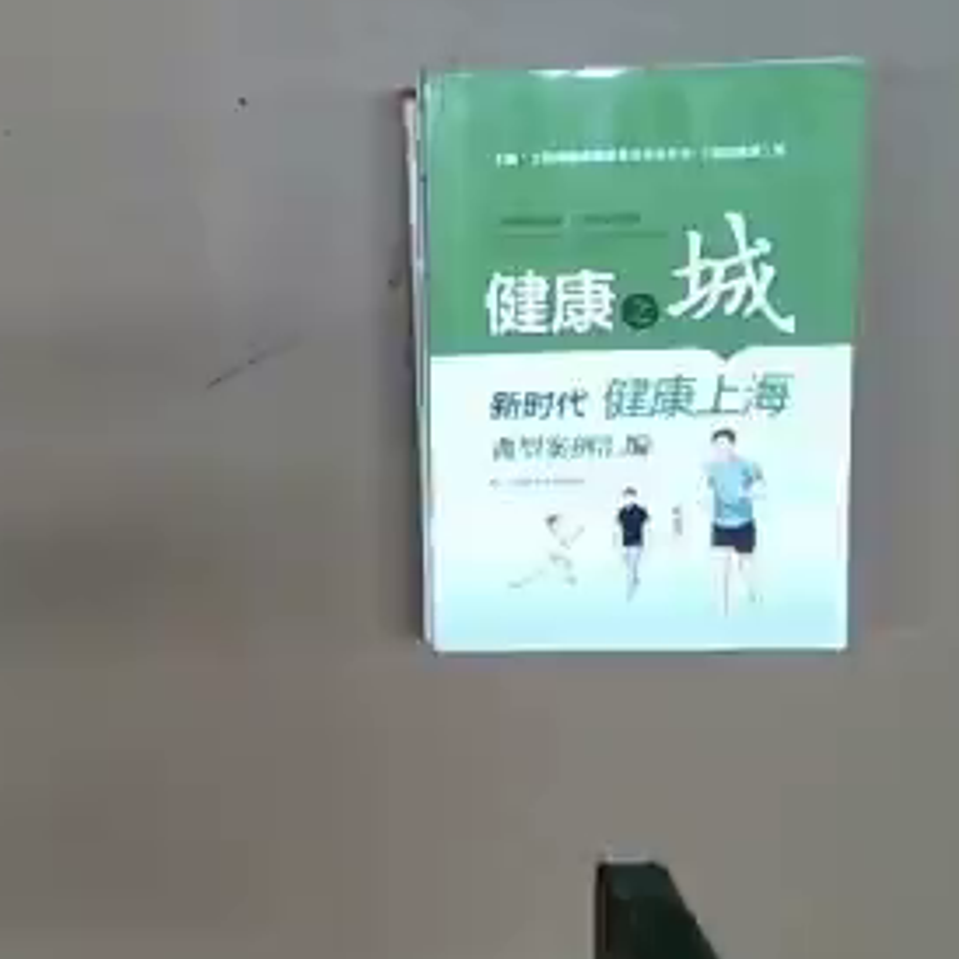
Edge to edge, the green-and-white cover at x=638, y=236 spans 174 mm.
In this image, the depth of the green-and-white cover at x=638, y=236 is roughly 543 mm.
